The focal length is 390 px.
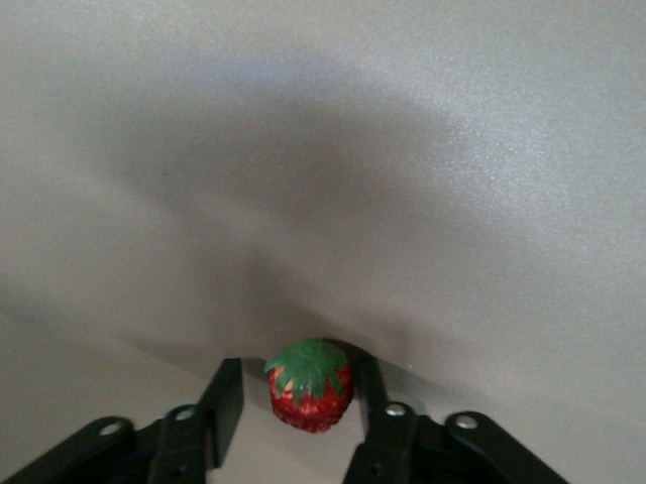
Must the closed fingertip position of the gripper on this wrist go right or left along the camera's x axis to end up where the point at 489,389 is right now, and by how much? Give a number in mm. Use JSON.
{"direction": "right", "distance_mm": 71}

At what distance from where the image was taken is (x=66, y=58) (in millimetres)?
133

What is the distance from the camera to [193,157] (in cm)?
13.5

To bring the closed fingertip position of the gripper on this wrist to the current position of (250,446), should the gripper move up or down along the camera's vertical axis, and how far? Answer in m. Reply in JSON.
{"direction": "down", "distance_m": 0.024}

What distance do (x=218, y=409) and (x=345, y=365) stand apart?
4.5cm

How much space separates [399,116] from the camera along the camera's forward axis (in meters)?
0.124

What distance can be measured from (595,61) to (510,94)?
2.5 cm

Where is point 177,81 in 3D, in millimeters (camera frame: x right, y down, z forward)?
(-50, -55, 130)

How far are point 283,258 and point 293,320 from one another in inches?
0.94

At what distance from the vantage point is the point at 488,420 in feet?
0.366

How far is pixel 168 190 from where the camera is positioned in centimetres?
13.9

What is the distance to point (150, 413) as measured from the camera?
0.162 meters

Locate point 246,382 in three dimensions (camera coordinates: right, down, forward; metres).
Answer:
(-0.031, 0.055, 0.154)

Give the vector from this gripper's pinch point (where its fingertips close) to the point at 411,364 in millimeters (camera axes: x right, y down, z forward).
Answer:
(42, -15, -20)

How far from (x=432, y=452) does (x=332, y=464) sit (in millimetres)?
70

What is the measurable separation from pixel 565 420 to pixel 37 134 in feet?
0.716

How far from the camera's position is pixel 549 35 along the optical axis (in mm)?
114

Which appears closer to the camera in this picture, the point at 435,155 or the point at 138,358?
the point at 435,155

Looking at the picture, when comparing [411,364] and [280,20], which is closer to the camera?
[280,20]

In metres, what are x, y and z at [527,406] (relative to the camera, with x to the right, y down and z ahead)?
(0.074, 0.060, 0.142)

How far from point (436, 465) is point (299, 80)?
12.0cm

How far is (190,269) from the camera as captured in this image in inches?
5.71

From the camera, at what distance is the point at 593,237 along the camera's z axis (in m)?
0.126

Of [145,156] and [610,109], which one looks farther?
[145,156]

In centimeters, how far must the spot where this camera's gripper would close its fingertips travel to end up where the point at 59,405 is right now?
10.5
